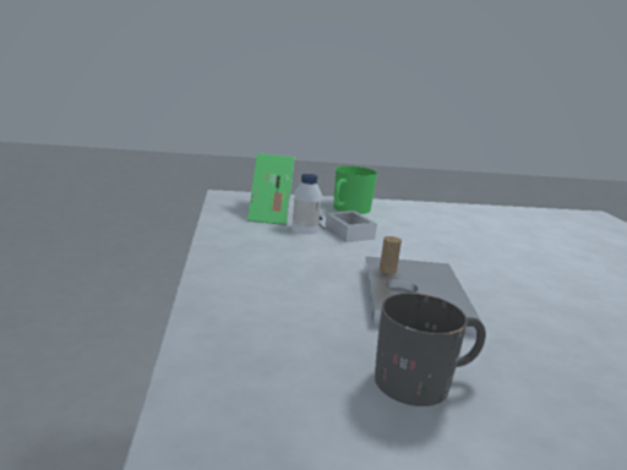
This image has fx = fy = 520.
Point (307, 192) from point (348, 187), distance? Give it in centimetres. ~17.4 centimetres
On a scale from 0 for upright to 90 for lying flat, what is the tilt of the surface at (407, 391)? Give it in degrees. ~4°
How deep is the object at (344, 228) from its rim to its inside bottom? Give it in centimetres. ~2.4 centimetres
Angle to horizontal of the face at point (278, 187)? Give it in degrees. ~53°
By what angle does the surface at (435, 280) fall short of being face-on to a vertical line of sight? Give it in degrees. ~0°
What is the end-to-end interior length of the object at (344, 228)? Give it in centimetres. ~6.4 centimetres
